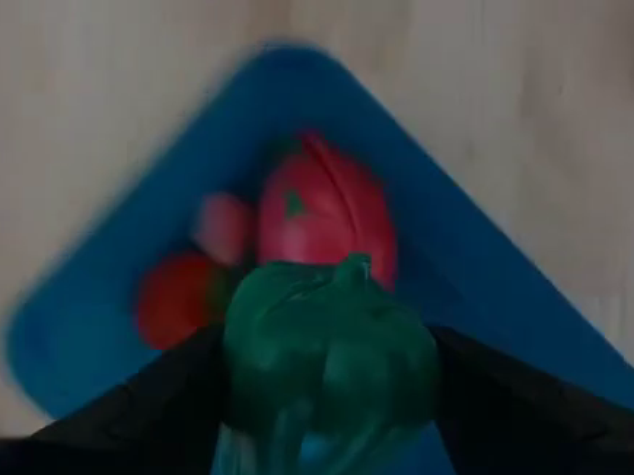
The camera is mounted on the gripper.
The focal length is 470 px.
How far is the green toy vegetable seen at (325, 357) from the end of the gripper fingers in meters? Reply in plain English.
Looks like 0.024 m.

